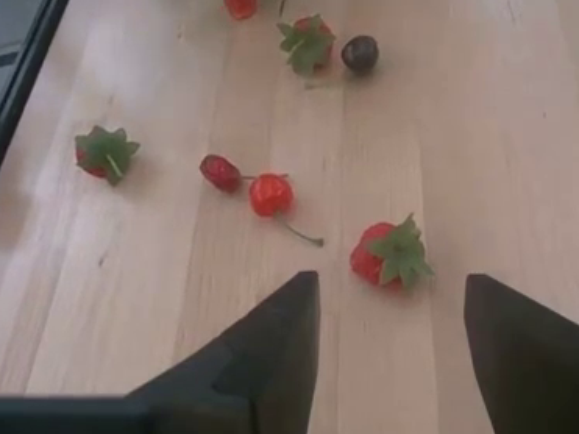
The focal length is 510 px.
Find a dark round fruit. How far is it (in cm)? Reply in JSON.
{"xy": [359, 52], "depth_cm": 32.1}
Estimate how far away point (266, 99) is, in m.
0.348
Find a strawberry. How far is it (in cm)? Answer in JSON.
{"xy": [387, 263], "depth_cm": 24.0}
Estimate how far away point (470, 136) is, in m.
0.290
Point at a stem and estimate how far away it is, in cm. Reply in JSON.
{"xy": [314, 241], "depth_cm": 28.5}
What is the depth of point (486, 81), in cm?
30.6
